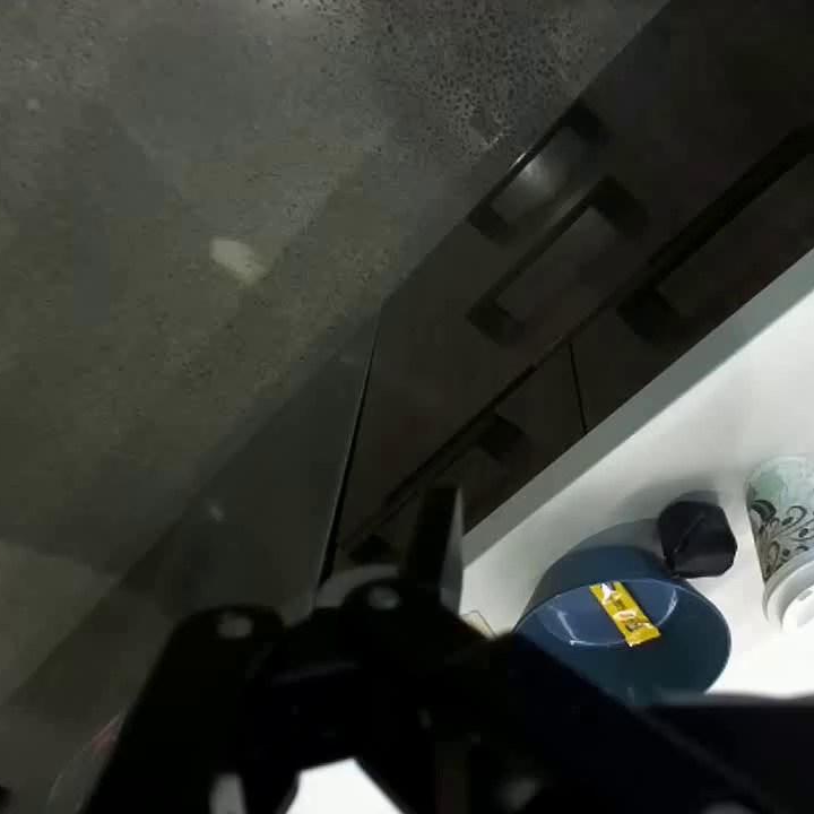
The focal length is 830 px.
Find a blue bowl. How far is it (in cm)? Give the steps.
Position in the image: (674, 665)
Edges: (558, 560), (722, 669)
Apparent span = sqrt((722 - 558)^2 + (669 - 560)^2) = 197 px
True span ≈ 15.8 cm
Depth = focal length * true span / apparent span = 830 * 15.8 / 197 = 66.6 cm
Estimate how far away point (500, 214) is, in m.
1.239
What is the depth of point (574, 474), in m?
0.618
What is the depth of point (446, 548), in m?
0.135
